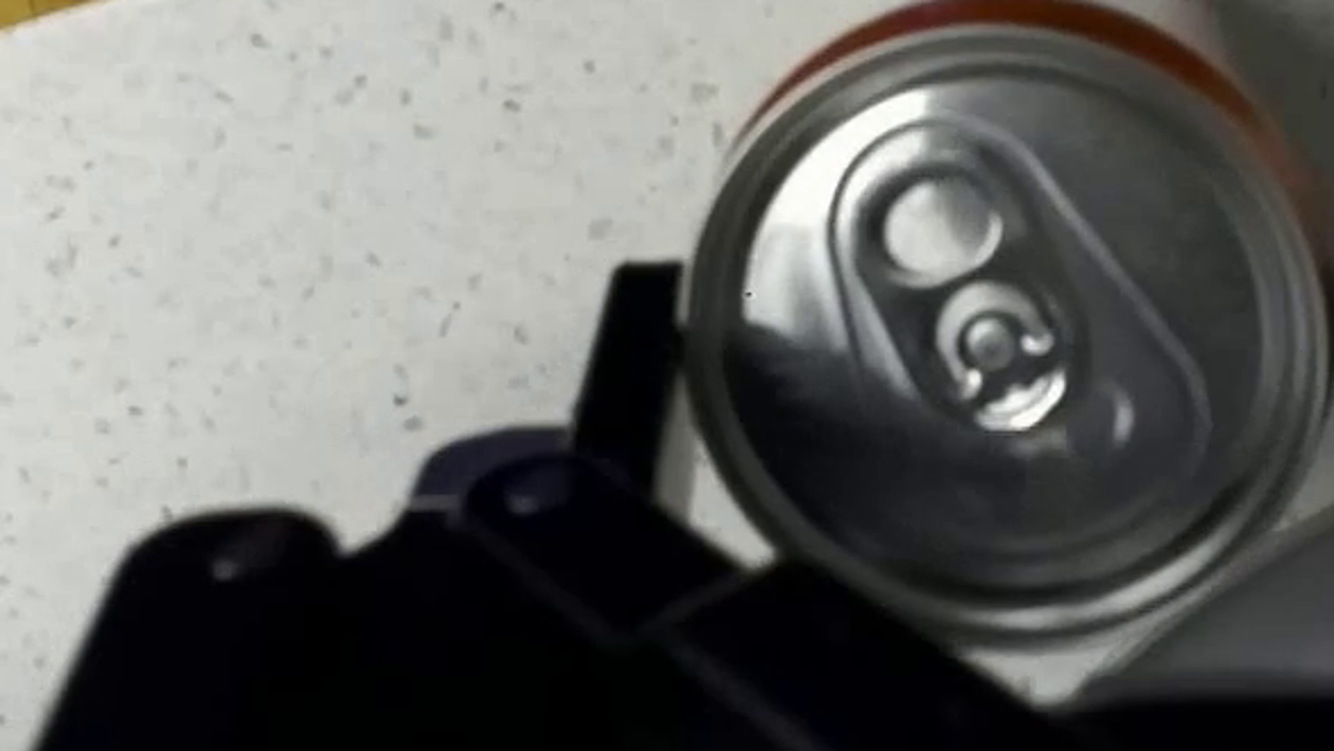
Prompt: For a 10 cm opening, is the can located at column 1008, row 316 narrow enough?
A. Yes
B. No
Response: A

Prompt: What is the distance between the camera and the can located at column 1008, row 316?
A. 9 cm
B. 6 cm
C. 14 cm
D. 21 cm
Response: C

